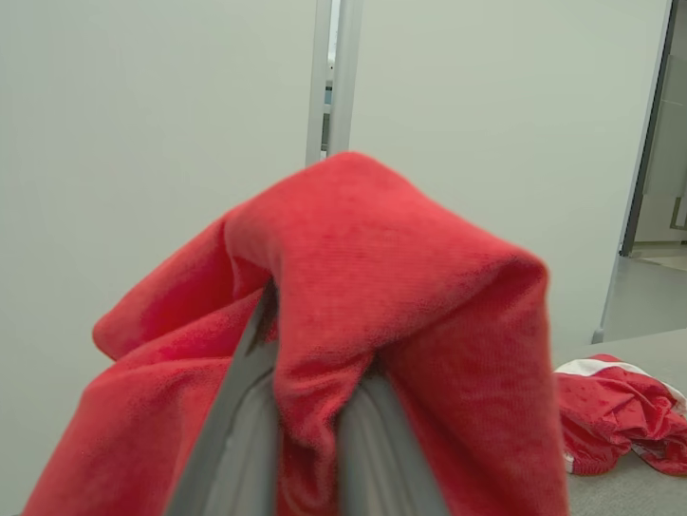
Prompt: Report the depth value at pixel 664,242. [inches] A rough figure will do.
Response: 180 in

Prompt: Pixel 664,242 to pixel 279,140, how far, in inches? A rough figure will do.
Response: 192 in

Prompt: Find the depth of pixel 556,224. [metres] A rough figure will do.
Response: 1.26 m

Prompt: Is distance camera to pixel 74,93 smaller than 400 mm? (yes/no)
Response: No

